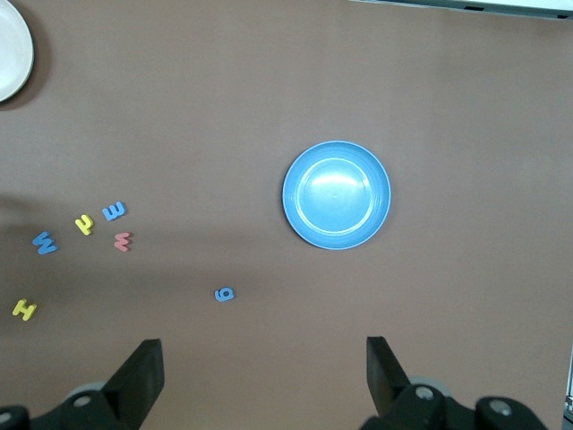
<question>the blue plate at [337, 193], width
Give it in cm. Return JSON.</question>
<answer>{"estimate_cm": 19.6}</answer>
